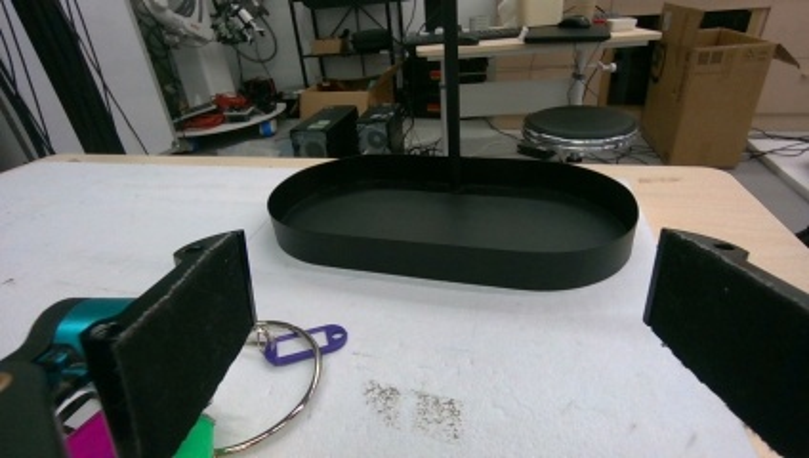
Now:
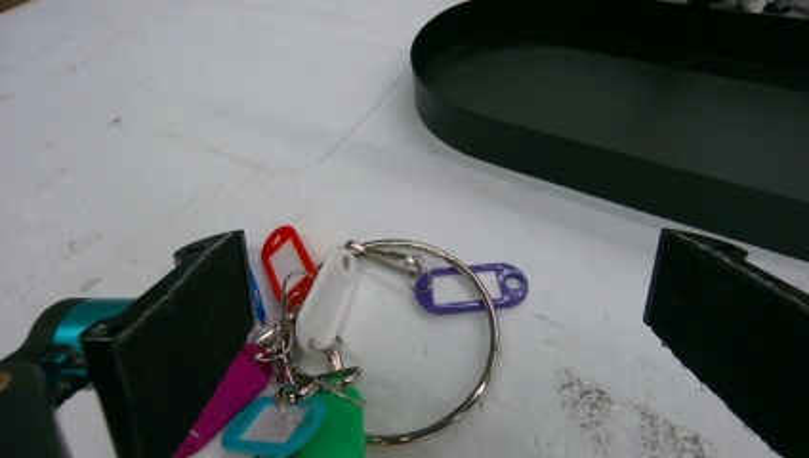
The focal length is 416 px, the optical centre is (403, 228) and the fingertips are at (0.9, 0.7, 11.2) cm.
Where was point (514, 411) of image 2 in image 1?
[332, 413]
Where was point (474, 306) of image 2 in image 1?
[307, 354]
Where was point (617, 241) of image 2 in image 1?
[411, 299]
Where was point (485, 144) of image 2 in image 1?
[328, 253]
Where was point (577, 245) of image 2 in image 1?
[384, 306]
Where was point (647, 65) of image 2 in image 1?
[441, 194]
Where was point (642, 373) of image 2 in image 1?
[420, 372]
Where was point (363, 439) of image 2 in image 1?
[211, 451]
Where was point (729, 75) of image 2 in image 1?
[490, 194]
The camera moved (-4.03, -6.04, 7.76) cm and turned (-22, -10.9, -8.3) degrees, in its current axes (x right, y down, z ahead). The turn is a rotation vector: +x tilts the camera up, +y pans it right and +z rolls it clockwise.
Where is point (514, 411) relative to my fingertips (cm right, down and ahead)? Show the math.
In image 1: (332, 413)
Lens distortion: small
Without the rotation = (332, 413) rotated by (22, 10.9, 8.3) degrees = (403, 236)
Parallax in y = 236 - 411 = -175 px
Pixels from centre = 236 - 228 = 8 px
Depth = (focal length * move down - pixels from centre * move ahead) / parallax = (416 * (-6.04) - 8 * 7.76) / (-175) = (-2512.64 - 62.08) / (-175) = -2574.72 / (-175) = 14.7 cm
Right of the camera = (x - centre x) * depth / focal length = (514 - 403) * 14.7 / 416 = 3.9 cm
Down from the camera = (y - centre y) * depth / focal length = (411 - 228) * 14.7 / 416 = 6.5 cm
Offset = (right, down, depth) - fingertips = (3.9, 6.5, 14.7) - (0.9, 0.7, 11.2) = (3.0, 5.8, 3.5) cm
Between the fingers? no
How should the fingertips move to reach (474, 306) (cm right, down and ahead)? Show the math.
In image 1: (307, 354)
Lens distortion: small
Without the rotation = (307, 354) rotated by (22, 10.9, 8.3) degrees = (386, 181)
Parallax in y = 181 - 306 = -125 px
Pixels from centre = 181 - 228 = -47 px
Depth = (focal length * move down - pixels from centre * move ahead) / parallax = (416 * (-6.04) - (-47) * 7.76) / (-125) = (-2512.64 - (-364.72)) / (-125) = -2147.92 / (-125) = 17.2 cm
Right of the camera = (x - centre x) * depth / focal length = (474 - 403) * 17.2 / 416 = 2.9 cm
Down from the camera = (y - centre y) * depth / focal length = (306 - 228) * 17.2 / 416 = 3.2 cm
Offset = (right, down, depth) - fingertips = (2.9, 3.2, 17.2) - (0.9, 0.7, 11.2) = (2.0, 2.5, 6.0) cm
Between the fingers? no
